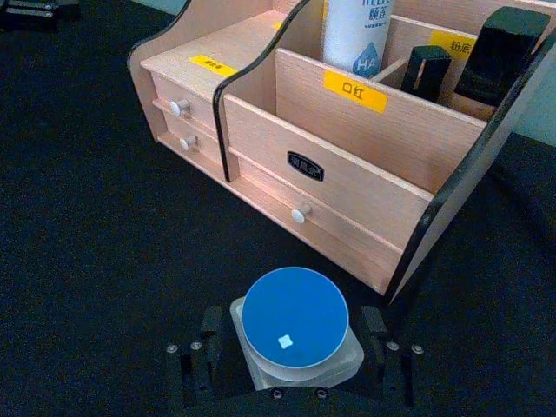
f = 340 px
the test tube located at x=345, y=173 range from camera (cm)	No test tube in this image
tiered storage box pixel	x=347, y=169
